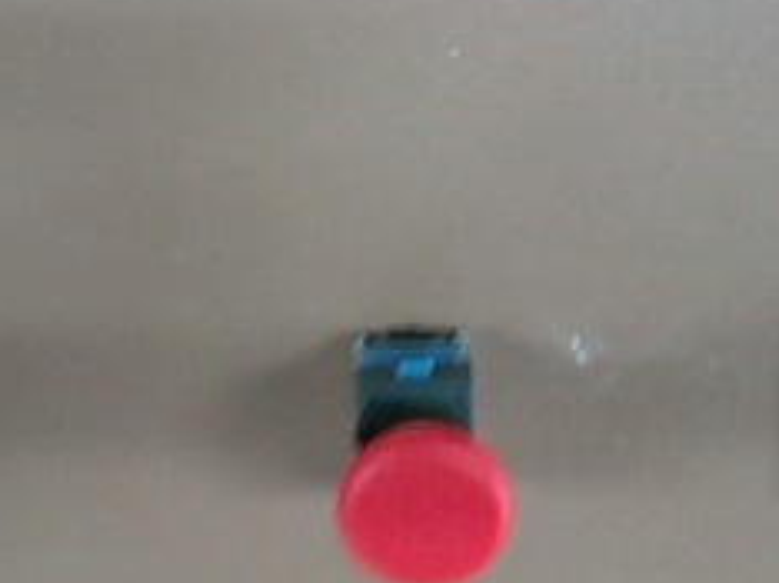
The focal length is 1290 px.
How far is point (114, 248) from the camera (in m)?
0.346
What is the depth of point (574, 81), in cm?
33.5
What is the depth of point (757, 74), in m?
0.334
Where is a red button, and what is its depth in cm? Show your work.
Position in the image: (424, 498)
Opposite edges: (353, 470), (502, 545)
Span in the image = sqrt((502 - 353)^2 + (545 - 470)^2) = 167 px
Actual span ≈ 3.7 cm
Distance = focal length * actual span / span in the image = 1290 * 3.7 / 167 = 28.6 cm
